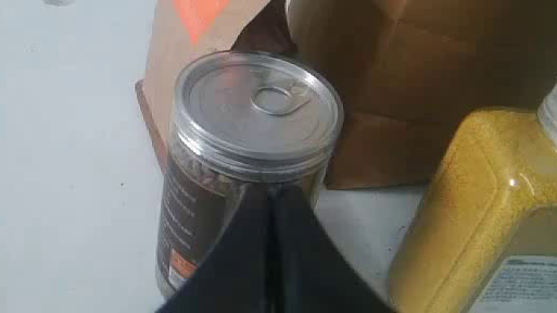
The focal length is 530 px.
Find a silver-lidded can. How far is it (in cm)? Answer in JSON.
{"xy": [256, 121], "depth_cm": 21.9}
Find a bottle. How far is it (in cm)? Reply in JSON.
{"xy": [502, 267], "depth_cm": 22.3}
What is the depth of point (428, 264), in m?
0.256
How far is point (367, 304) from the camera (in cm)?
7.2
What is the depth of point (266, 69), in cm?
24.9
